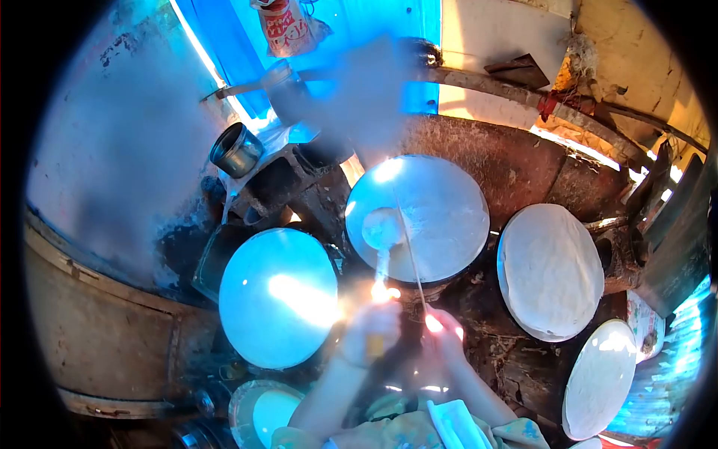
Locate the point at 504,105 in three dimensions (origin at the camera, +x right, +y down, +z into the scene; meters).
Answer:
(0.375, -0.387, 0.507)

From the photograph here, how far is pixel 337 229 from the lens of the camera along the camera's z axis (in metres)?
0.923

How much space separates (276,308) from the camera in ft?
1.657

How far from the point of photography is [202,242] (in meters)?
0.845

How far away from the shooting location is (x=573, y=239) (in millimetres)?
452

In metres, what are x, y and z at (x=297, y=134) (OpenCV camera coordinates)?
(-0.192, -0.257, 0.505)

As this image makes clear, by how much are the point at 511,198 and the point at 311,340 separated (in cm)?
91.6

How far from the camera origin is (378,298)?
0.358 metres

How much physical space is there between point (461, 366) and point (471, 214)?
14.04 inches

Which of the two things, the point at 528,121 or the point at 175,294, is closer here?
the point at 528,121

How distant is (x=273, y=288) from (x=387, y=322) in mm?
341

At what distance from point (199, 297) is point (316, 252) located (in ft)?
2.591

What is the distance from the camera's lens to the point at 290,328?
1.590 feet

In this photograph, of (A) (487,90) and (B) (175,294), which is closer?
(A) (487,90)

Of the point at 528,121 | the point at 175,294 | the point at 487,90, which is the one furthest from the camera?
the point at 175,294

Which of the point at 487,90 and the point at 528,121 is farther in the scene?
the point at 528,121

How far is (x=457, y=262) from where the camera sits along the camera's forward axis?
1.661 feet

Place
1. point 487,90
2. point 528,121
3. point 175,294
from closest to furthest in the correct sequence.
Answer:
1. point 487,90
2. point 528,121
3. point 175,294

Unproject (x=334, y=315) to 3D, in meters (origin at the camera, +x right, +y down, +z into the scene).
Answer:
(-0.092, 0.173, 0.496)

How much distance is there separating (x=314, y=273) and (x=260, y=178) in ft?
1.203

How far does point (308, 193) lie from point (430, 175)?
0.382 m

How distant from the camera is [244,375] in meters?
1.051

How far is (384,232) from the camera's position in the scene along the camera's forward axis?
524mm
